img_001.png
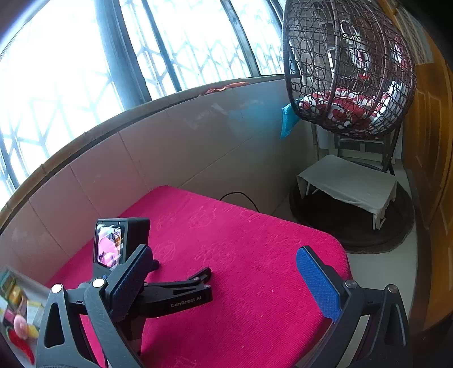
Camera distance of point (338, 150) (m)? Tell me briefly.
Maybe 1.48 metres.
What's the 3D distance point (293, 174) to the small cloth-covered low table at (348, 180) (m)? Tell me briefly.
0.60 metres
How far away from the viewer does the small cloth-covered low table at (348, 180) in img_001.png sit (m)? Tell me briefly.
It's roughly 0.84 metres from the lens.
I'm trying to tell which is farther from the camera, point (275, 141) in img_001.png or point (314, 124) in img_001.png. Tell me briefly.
My answer is point (314, 124) in img_001.png.
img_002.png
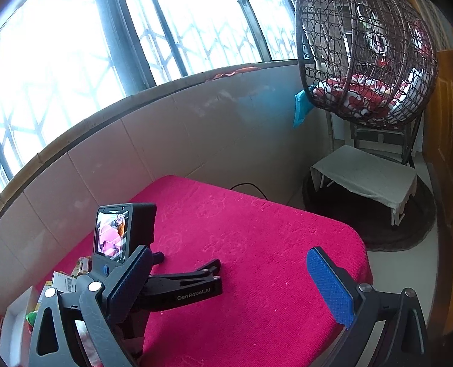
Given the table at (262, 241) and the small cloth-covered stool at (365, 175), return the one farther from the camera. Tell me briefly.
The small cloth-covered stool, it's more distant.
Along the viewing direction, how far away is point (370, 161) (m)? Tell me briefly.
0.88 metres from the camera.
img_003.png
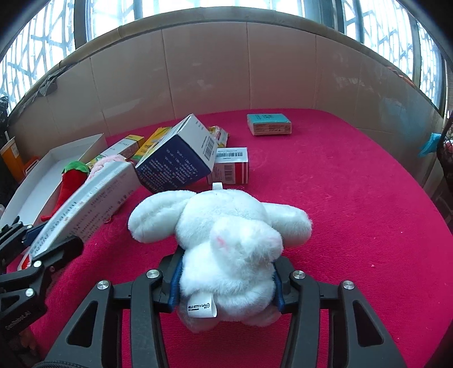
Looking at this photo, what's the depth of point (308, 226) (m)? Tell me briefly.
Roughly 0.10 metres from the viewpoint.
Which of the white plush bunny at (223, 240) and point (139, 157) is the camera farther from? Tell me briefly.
Point (139, 157) sits farther back.
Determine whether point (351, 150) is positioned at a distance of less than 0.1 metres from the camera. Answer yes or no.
No.
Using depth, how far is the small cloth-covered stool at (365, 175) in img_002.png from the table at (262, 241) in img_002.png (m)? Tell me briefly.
roughly 0.91 metres
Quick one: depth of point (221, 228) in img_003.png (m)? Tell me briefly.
Roughly 0.08 metres from the viewpoint.
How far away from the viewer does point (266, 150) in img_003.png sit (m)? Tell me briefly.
It's roughly 0.27 metres from the lens.
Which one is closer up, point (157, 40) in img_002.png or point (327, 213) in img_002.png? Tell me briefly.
Point (157, 40) in img_002.png is nearer the lens.
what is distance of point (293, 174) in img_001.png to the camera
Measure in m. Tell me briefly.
It's about 1.42 metres away.
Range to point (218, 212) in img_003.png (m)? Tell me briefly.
I'd say 0.09 metres.
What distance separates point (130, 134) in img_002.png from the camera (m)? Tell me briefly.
It's 0.53 metres away.
